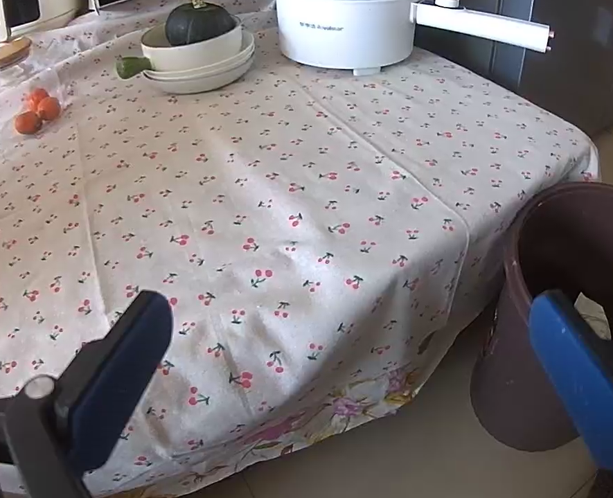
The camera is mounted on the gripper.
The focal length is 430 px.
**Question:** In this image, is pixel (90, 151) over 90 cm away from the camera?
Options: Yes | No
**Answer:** No

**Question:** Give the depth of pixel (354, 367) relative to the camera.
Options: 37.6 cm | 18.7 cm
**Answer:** 37.6 cm

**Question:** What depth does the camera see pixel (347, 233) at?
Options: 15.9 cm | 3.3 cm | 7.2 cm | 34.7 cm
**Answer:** 34.7 cm

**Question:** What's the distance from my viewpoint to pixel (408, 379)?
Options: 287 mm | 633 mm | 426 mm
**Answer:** 426 mm

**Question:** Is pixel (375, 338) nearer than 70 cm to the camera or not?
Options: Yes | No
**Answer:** Yes

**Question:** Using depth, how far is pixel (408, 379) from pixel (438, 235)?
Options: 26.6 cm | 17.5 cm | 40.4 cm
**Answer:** 17.5 cm

